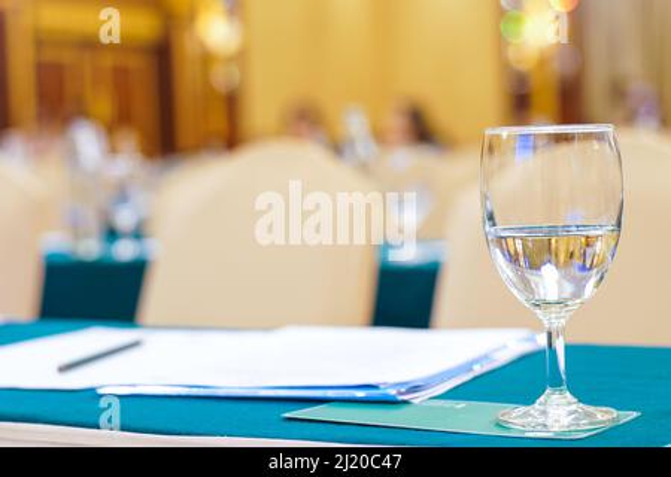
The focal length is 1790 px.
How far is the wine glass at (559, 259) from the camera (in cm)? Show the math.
Edge pixels: (552, 125), (552, 431)
Real span ≈ 19.0 cm
Span in pixels = 431 − 125 = 306 px
Depth = focal length × real span / span in pixels = 1790 × 19.0 / 306 = 111.1 cm
